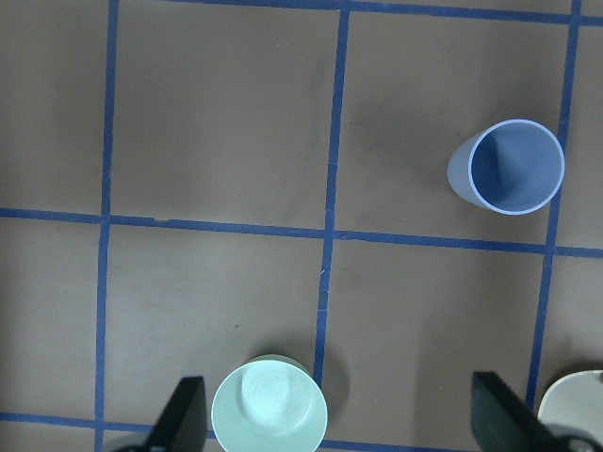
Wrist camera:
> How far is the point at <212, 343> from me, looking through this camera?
49.0 cm
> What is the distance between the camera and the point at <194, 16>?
45.7 cm
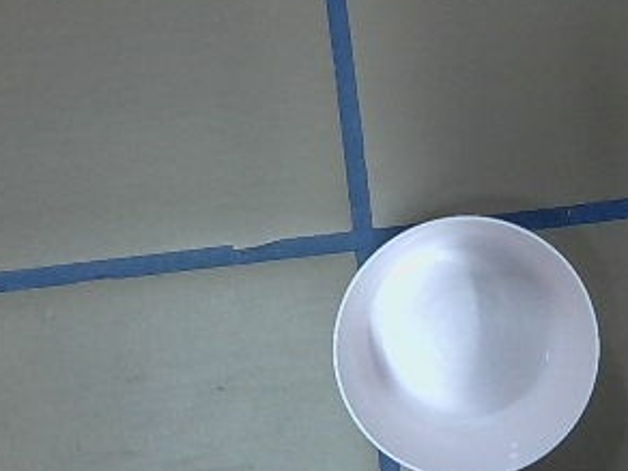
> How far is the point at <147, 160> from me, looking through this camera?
50.1 cm
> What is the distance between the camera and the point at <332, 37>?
48.5 cm
